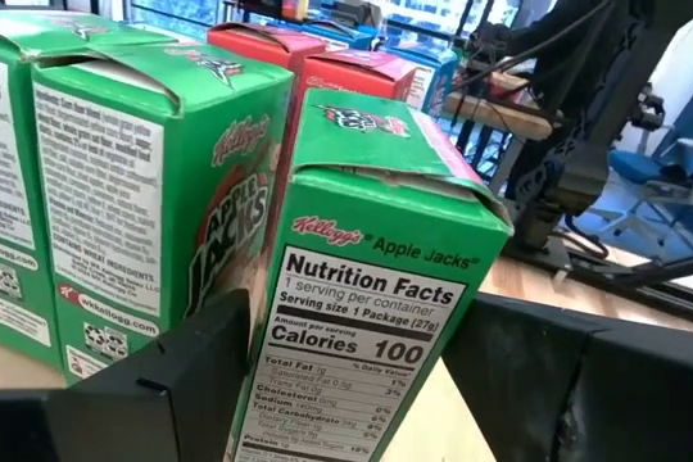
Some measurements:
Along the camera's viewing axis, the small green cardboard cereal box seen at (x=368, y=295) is 8 centimetres out.
